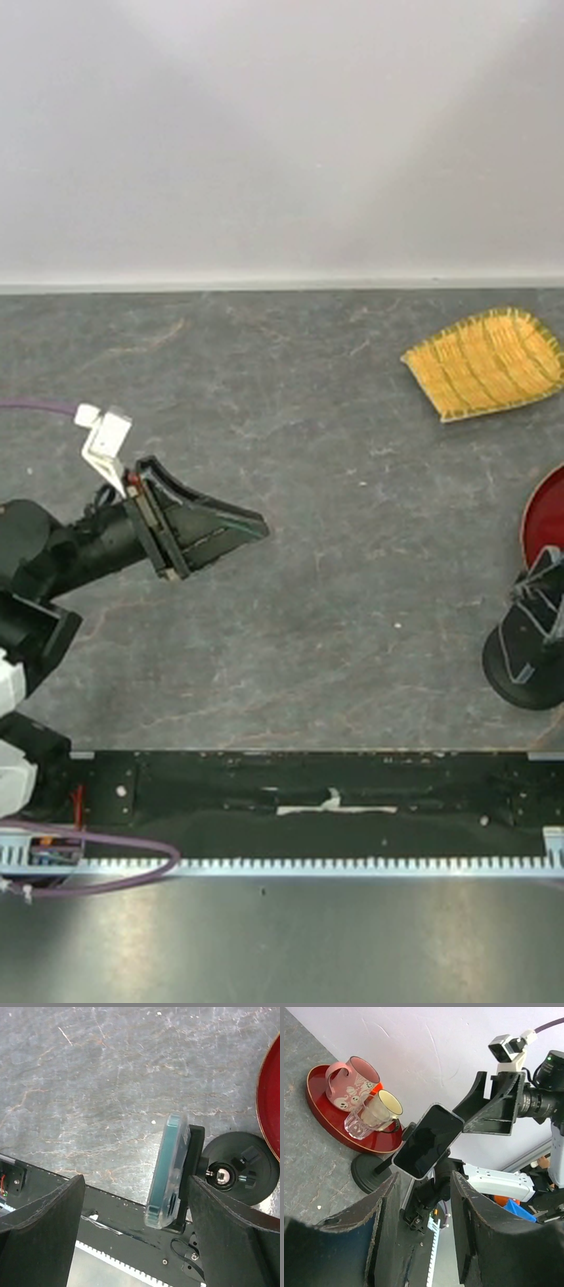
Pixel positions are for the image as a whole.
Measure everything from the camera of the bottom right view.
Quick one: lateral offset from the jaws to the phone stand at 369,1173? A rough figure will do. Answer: 13 centimetres left
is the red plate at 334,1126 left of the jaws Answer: yep
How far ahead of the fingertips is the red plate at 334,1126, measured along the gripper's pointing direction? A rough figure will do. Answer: approximately 30 centimetres
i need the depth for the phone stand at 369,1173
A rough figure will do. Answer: approximately 51 centimetres
